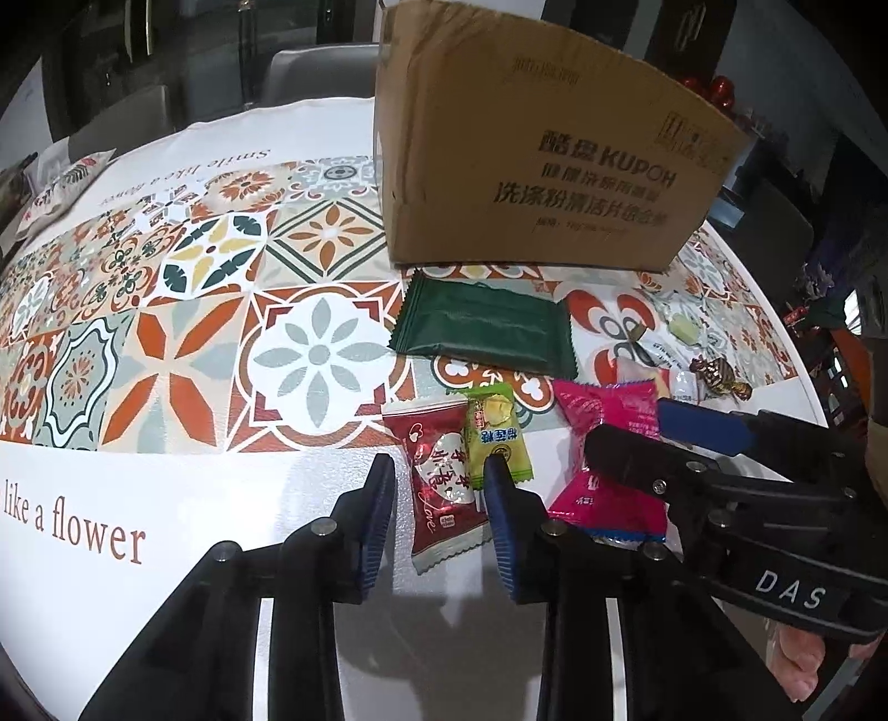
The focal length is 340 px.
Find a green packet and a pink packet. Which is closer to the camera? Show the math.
Green packet: pixel (467, 321), depth ≈ 16.8 cm
Pink packet: pixel (615, 512), depth ≈ 11.7 cm
Depths: 11.7 < 16.8
Closer to the camera: pink packet
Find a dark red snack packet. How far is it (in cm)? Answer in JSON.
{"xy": [448, 522], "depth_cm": 11.3}
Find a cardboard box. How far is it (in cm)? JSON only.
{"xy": [525, 141], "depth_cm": 13.0}
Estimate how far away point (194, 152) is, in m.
0.291
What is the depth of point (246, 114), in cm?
37.4
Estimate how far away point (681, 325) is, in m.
0.199
